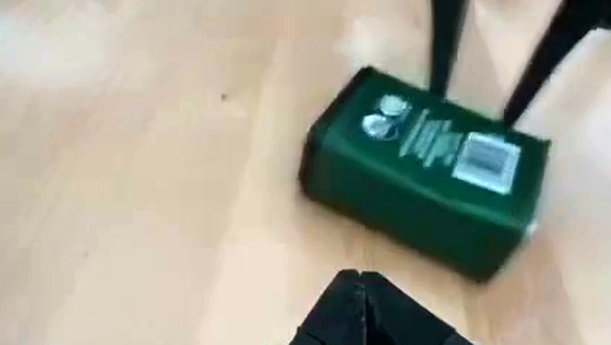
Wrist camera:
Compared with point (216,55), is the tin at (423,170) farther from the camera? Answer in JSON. {"answer": false}
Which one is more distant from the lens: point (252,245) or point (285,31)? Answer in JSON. {"answer": "point (285,31)"}
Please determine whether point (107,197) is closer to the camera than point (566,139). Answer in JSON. {"answer": true}
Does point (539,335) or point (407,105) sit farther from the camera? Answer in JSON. {"answer": "point (407,105)"}
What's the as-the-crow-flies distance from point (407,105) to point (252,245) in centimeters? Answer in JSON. {"answer_cm": 8}
